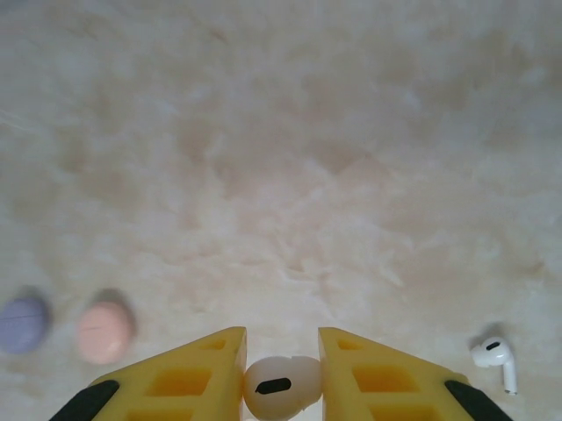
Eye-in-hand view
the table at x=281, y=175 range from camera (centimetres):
27
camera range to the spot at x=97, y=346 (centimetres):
27
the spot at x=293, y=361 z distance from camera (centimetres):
9
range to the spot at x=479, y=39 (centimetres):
25
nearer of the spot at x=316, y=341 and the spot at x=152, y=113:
spot at x=316, y=341
